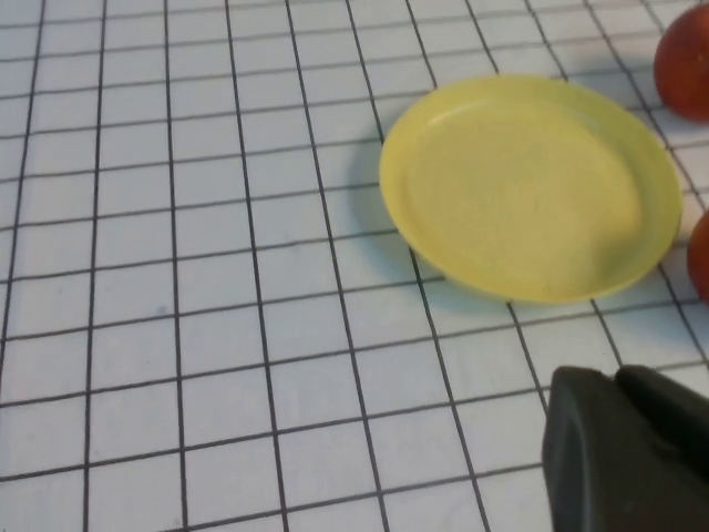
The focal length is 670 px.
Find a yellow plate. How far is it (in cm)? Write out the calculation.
Position in the image: (530, 183)
Endpoints: (380, 179), (681, 198)
Size in pixels = √((681 - 380)² + (198 - 179)²) = 302 px
Real size ≈ 18.6 cm
Depth = focal length × real size / size in pixels = 670 × 18.6 / 302 = 41.3 cm
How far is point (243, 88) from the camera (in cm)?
49.5
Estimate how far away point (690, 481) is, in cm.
7.8
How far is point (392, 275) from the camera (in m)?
0.408
